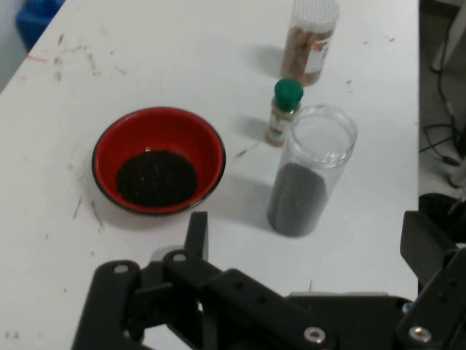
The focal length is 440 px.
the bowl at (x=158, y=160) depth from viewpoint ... 57.4 cm
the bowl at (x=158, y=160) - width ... 15.4 cm
